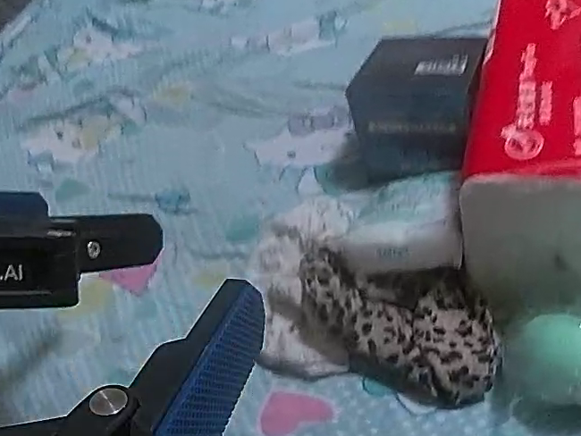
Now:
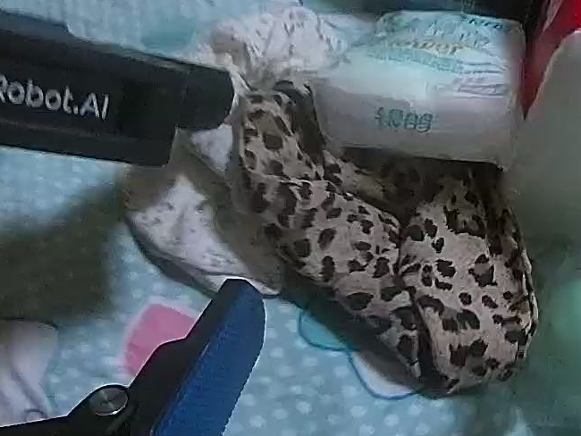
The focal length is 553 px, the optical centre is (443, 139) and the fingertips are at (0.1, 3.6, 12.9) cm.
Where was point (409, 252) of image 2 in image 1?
[417, 327]
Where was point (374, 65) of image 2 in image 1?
[371, 226]
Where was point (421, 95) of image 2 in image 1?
[399, 236]
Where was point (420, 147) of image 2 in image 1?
[409, 265]
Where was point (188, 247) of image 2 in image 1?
[288, 353]
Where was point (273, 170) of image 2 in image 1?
[327, 296]
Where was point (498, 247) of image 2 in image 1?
[473, 313]
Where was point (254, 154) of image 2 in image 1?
[315, 290]
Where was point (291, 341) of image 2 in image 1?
[360, 394]
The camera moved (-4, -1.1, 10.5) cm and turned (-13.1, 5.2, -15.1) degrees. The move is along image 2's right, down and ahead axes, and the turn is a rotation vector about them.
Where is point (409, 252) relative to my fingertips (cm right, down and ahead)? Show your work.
Match in image 1: (417, 327)
Lens distortion: too large to triangulate
Depth by eye ≈ 15.1 cm
Right of the camera = (x − centre x) × depth / focal length = (409 − 443) × 15.1 / 553 = -0.9 cm
Down from the camera = (y − centre y) × depth / focal length = (252 − 139) × 15.1 / 553 = 3.1 cm
From the fingertips = (right, down, depth) − fingertips = (-0.9, 3.1, 15.1) − (0.1, 3.6, 12.9) = (-1.0, -0.5, 2.2) cm
Is that point where the fingertips would close? no
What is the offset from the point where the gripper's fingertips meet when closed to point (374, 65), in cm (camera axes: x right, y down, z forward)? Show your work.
Match in image 1: (371, 226)
Lens distortion: small
Corrected for the turn = (371, 226) rotated by (13.1, -5.2, 15.1) degrees = (316, 72)
Parallax in x = 316 − 374 = -58 px
Pixels from centre = 316 − 443 = -127 px
Depth = (focal length × move right − pixels from centre × move ahead) / parallax = (553 × (-4) − (-127) × 10.5) / (-58) = (-2212 − (-1333.5)) / (-58) = -878.5 / (-58) = 15.1 cm
Right of the camera = (x − centre x) × depth / focal length = (374 − 443) × 15.1 / 553 = -1.9 cm
Down from the camera = (y − centre y) × depth / focal length = (65 − 139) × 15.1 / 553 = -2.0 cm
From the fingertips = (right, down, depth) − fingertips = (-1.9, -2.0, 15.1) − (0.1, 3.6, 12.9) = (-2.0, -5.6, 2.2) cm
Is that point where the fingertips would close? no
